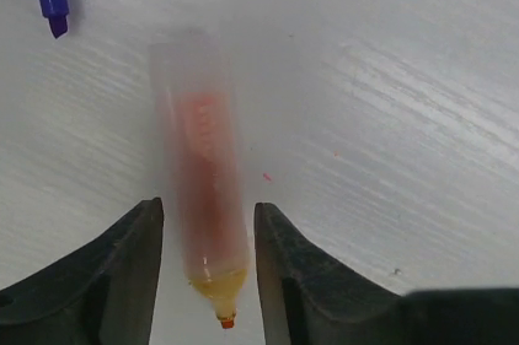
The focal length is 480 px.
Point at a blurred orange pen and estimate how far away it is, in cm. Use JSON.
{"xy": [197, 163], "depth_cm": 16.4}
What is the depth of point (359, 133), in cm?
16.4
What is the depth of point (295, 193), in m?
0.17
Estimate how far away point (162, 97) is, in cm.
15.9
